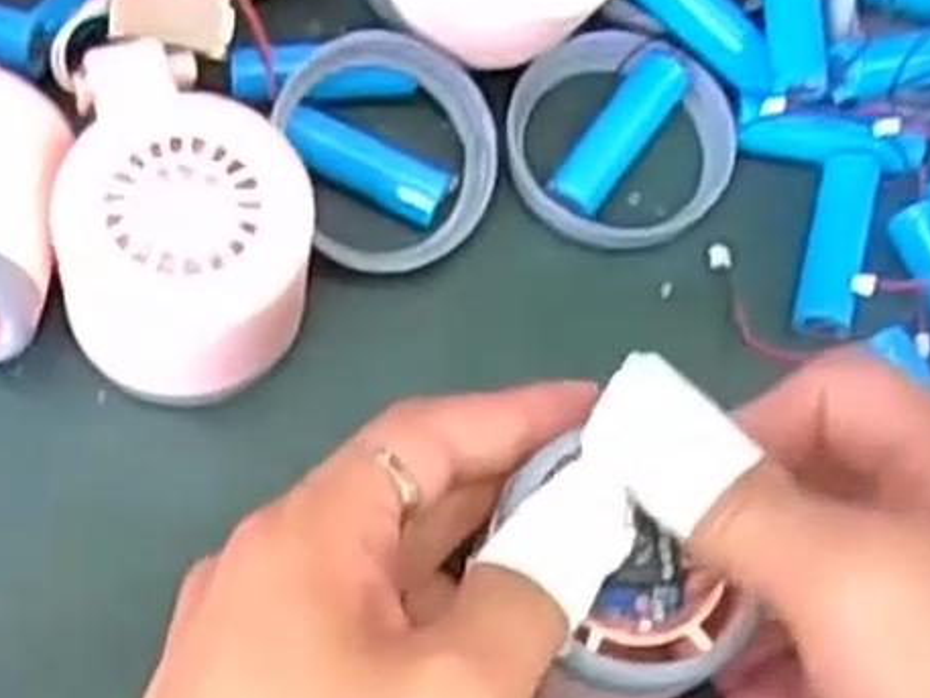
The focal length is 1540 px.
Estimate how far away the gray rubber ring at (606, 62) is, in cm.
40.1
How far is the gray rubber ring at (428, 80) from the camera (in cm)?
39.0
